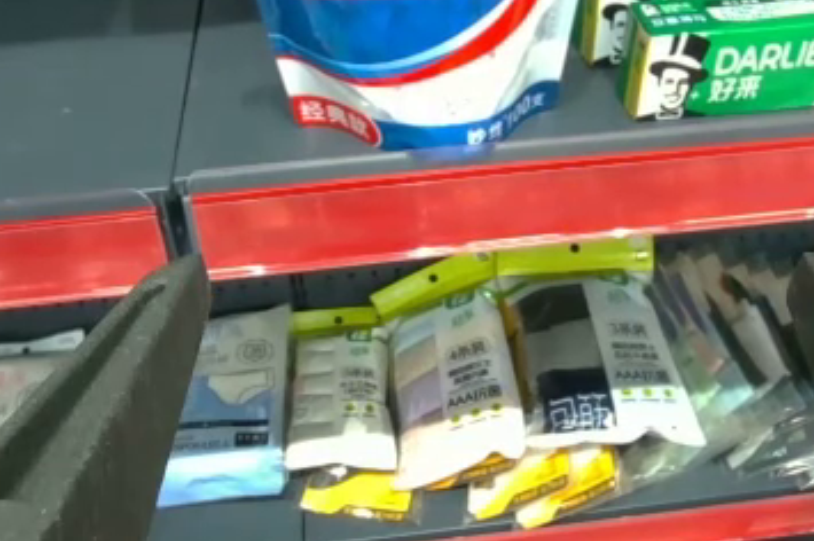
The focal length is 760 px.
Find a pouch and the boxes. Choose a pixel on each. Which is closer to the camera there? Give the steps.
Pouch: at (407, 10), depth ~ 28.2 cm
Boxes: at (785, 33), depth ~ 33.2 cm
Comparison: 28.2 < 33.2
Closer to the camera: pouch
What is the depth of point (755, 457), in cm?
72.9
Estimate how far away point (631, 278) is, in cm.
73.6
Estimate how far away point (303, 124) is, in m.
0.35
